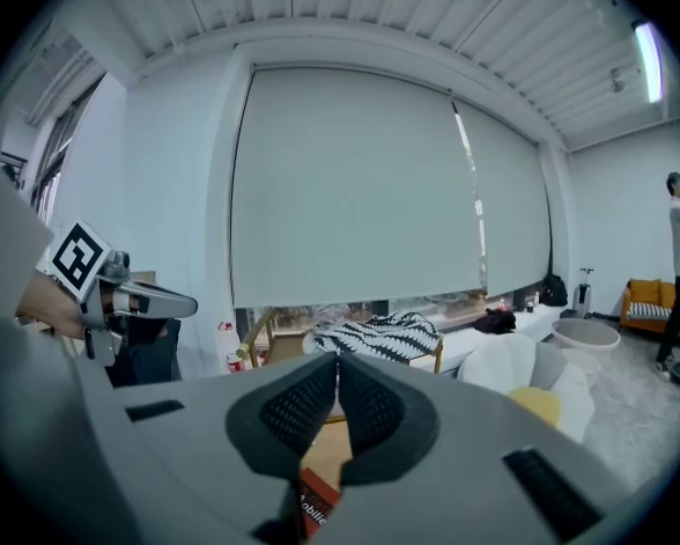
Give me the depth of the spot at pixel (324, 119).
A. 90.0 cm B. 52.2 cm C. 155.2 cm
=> A. 90.0 cm
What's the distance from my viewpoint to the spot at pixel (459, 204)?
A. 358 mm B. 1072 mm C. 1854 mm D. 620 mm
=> B. 1072 mm
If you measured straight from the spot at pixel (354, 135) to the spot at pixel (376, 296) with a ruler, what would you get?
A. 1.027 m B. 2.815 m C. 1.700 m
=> A. 1.027 m
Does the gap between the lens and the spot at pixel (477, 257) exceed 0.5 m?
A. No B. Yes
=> B. Yes
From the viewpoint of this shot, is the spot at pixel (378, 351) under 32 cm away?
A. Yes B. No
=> B. No
